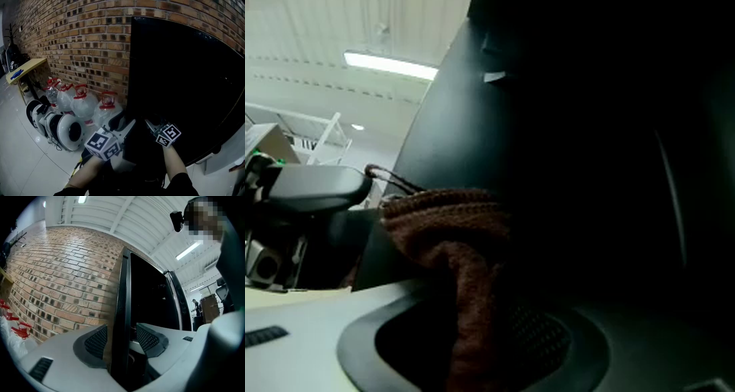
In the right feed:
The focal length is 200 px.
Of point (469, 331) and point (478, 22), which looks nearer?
point (469, 331)

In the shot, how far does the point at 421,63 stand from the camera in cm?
178.3

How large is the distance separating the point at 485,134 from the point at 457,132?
24 millimetres

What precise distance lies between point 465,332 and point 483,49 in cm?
27.5

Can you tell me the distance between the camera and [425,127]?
0.507ft

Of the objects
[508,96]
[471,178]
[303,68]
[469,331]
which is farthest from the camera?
[303,68]

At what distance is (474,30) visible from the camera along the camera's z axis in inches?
8.85

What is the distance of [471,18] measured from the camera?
0.768 feet

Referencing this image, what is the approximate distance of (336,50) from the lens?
1.868 meters

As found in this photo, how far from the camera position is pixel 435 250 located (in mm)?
101

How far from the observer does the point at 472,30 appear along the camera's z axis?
0.224 meters

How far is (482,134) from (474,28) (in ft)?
0.623

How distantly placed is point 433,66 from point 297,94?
2.827 meters

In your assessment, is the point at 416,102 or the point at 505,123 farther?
the point at 416,102

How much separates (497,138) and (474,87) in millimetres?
64

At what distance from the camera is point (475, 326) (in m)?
0.088

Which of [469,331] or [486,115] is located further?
[486,115]

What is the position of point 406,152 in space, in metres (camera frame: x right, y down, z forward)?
(-0.063, -0.032, 0.142)

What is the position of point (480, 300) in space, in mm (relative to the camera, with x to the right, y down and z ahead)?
(-4, 50, 93)

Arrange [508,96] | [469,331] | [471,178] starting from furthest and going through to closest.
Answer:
[508,96] > [471,178] > [469,331]

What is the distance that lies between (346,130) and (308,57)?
4.400 feet

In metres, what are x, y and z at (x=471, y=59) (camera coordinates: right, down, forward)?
(-0.019, -0.155, 0.199)

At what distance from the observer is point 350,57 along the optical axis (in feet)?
5.262
